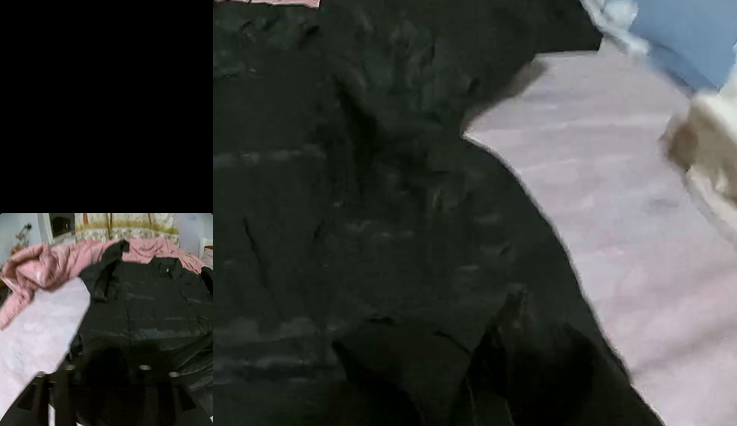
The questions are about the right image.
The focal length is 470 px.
**Question:** The point at column 246, row 24 — depth?
A) 21.9 cm
B) 56.3 cm
C) 35.1 cm
**Answer:** C

**Question:** Compute the norm of the vector from the point at column 340, row 259 to the point at column 246, row 24.
A) 29.3 cm
B) 17.3 cm
**Answer:** A

**Question:** Is the point at column 295, row 37 out past 60 cm from the camera?
A) Yes
B) No
**Answer:** B

**Question:** Ranking the point at column 392, row 174 and the point at column 340, row 259 by distance from the camera, which comes out farther?
A) the point at column 392, row 174
B) the point at column 340, row 259
**Answer:** A

**Question:** Find which of the point at column 294, row 72 and the point at column 534, row 69 lies farther from the camera.
A) the point at column 294, row 72
B) the point at column 534, row 69
**Answer:** B

**Question:** Checking: how far is the point at column 295, row 37 from the point at column 389, row 195?
A) 46.6 cm
B) 94.7 cm
C) 22.9 cm
D) 192.5 cm
**Answer:** C

